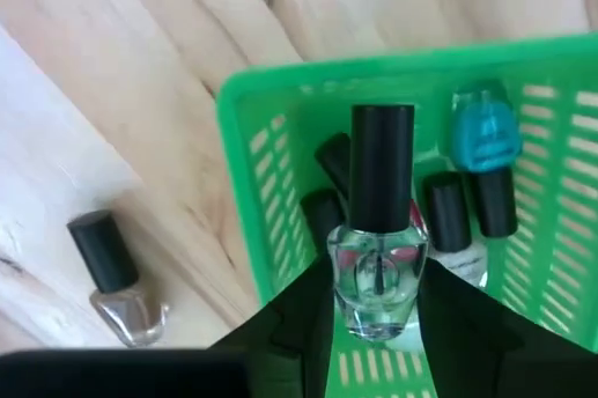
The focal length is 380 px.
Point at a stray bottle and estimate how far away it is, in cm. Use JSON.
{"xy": [130, 310], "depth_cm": 15.6}
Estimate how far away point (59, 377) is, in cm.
3.6
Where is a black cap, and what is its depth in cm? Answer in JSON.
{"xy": [94, 231], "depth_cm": 14.5}
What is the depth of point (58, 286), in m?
0.165
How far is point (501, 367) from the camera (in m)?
0.059
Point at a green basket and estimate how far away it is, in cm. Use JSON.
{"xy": [590, 81], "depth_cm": 11.0}
